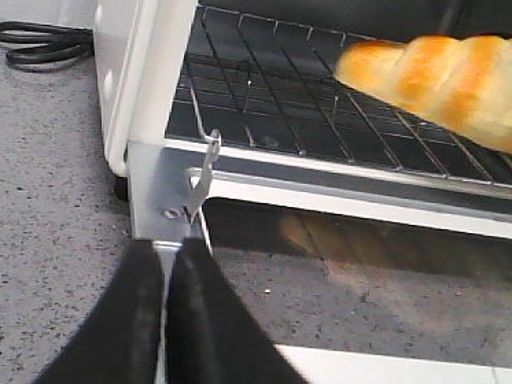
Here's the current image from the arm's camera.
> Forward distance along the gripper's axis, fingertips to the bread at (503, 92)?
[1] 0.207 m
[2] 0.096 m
[1]
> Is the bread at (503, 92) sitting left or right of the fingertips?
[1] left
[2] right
[2]
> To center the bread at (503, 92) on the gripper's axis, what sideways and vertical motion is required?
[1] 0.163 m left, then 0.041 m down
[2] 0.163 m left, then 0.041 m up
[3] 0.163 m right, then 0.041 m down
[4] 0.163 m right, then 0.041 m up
[3]
